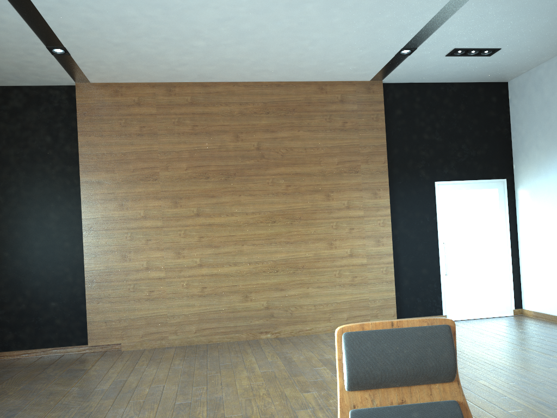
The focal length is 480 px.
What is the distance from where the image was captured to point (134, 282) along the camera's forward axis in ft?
21.9

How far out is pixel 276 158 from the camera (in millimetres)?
7018

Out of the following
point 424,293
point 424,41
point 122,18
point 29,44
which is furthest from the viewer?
point 424,293

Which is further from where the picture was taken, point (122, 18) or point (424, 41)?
point (424, 41)

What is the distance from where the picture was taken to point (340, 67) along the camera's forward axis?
6.60 m

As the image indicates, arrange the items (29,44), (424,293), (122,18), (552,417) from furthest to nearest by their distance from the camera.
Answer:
(424,293) > (29,44) > (122,18) > (552,417)

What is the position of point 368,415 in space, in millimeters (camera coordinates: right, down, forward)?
(278, 569, 1488)

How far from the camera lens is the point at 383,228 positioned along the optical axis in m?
7.23

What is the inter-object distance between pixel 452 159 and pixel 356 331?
21.8 ft

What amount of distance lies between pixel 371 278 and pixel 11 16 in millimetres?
5466

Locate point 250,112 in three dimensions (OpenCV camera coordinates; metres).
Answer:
(-0.41, -1.72, 6.98)

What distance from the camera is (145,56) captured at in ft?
19.2

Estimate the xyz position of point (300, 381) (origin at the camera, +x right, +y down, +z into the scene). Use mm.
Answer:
(217, 1477, 4748)

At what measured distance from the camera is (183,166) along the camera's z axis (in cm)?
682

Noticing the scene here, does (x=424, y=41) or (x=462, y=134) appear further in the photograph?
(x=462, y=134)

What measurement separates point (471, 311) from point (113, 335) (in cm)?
535

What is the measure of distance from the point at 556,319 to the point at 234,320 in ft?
15.0

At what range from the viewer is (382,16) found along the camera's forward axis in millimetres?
5135

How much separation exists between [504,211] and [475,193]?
56 centimetres

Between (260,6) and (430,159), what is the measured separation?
387cm

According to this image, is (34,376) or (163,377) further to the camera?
(34,376)

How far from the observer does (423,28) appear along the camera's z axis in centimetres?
549

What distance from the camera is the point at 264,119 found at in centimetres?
701
